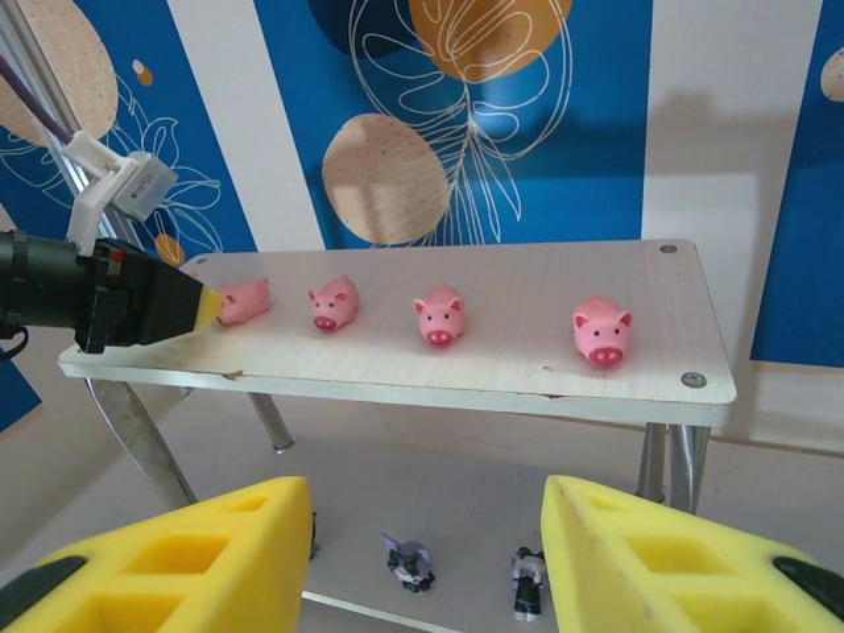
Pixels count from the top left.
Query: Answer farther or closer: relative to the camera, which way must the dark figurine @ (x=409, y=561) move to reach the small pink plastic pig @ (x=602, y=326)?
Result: closer
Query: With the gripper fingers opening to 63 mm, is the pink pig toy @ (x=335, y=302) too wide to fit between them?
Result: nope
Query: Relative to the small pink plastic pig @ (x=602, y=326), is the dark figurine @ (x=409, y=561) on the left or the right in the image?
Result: left
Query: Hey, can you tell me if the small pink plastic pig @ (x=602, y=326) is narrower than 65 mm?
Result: yep
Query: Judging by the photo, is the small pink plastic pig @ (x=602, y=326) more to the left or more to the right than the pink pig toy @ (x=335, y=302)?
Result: right
